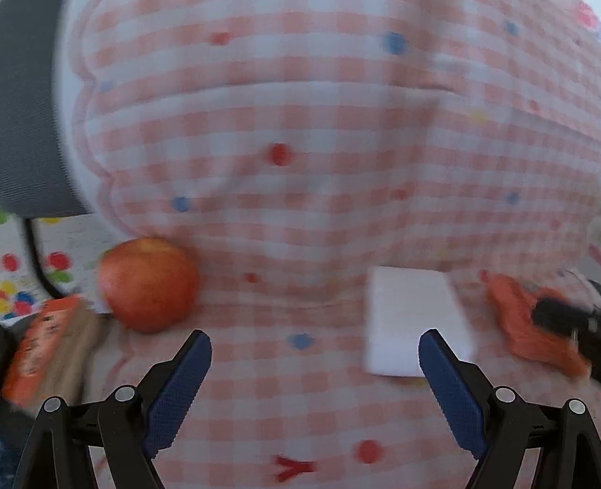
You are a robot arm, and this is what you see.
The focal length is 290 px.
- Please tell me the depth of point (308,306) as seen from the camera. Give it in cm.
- Approximately 23.4 centimetres
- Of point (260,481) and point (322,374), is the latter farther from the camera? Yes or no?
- Yes
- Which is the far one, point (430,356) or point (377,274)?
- Point (377,274)
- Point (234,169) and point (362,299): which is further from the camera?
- Point (362,299)
